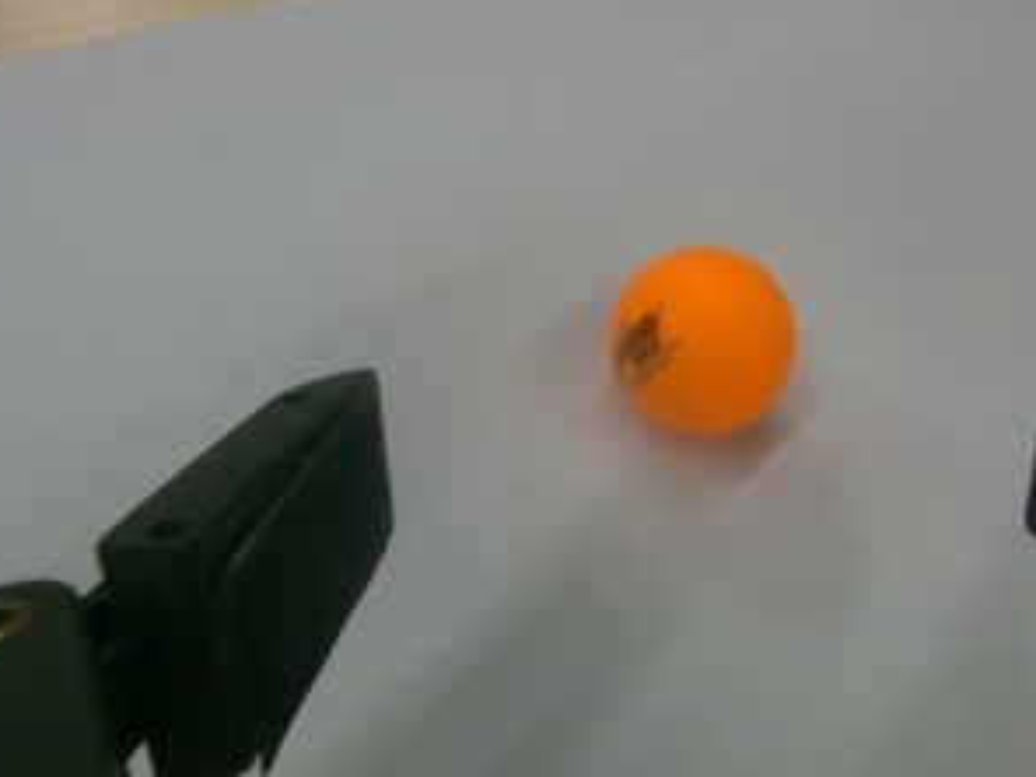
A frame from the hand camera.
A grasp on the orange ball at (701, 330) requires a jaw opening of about 4 cm.
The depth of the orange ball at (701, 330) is 15 cm.
